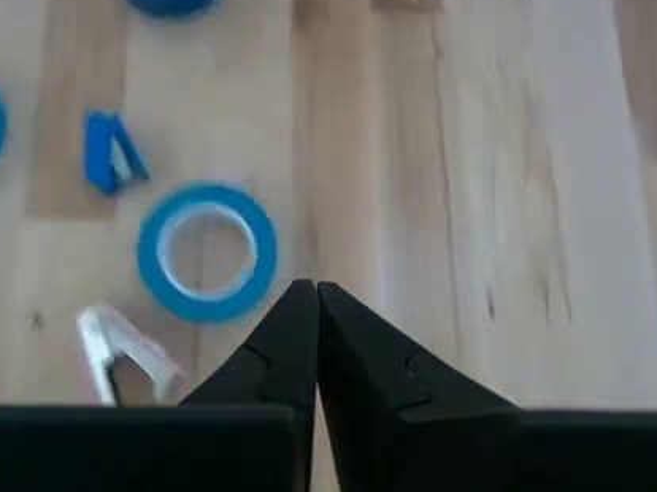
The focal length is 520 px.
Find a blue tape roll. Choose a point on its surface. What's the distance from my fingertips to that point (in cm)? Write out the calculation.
Where the fingertips would meet: at (317, 300), depth ≈ 10.9 cm
Blue tape roll: at (208, 307), depth ≈ 22.1 cm
Forward = object depth − fingertip depth = 22.1 − 10.9 = 11.2 cm
Right of the fingertips ≈ -3.6 cm
Down from the fingertips ≈ 2.2 cm
Total distance = √(forward² + right² + down²) = √(11.2² + (-3.6)² + 2.2²) = 12.0 cm
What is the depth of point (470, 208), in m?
0.26
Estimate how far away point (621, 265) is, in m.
0.25
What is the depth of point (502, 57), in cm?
27.2
